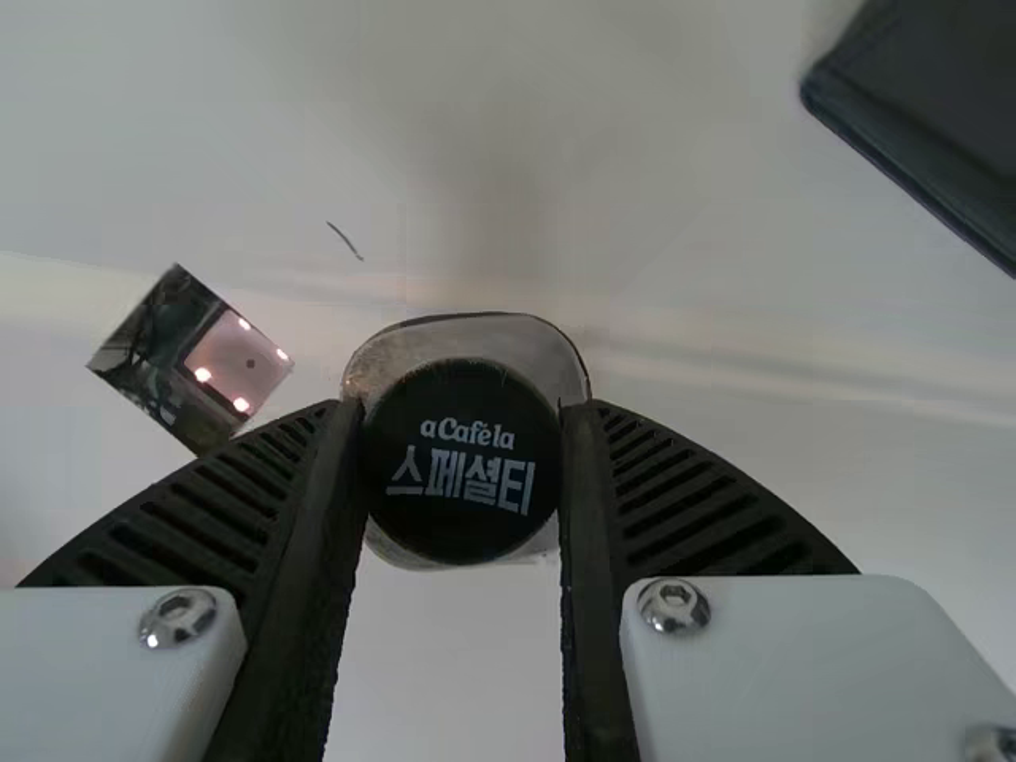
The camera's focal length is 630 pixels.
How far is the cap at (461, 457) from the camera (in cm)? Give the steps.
Physical size ≈ 3.6 cm
Endpoints: (461, 359), (461, 562)
Size in pixels = 562 − 359 = 203 px
Depth = focal length × physical size / size in pixels = 630 × 3.6 / 203 = 11.2 cm
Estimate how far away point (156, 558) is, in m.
0.078
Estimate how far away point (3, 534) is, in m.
0.269
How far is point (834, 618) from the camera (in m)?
0.062
